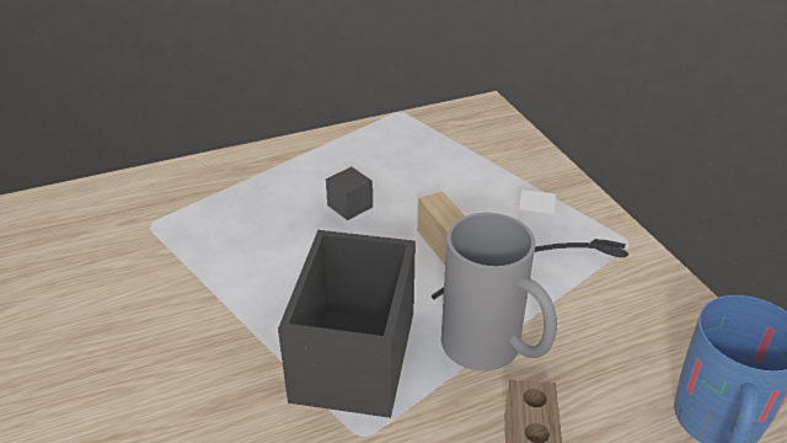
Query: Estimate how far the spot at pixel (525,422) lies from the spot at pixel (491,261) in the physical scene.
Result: 5.8 inches
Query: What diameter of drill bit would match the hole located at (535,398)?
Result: 0.7 inches
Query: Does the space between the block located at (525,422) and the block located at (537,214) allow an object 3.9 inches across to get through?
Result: yep
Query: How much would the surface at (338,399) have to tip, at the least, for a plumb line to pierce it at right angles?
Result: 90°
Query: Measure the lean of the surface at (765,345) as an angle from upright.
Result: 1°
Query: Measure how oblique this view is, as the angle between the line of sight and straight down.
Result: 52°
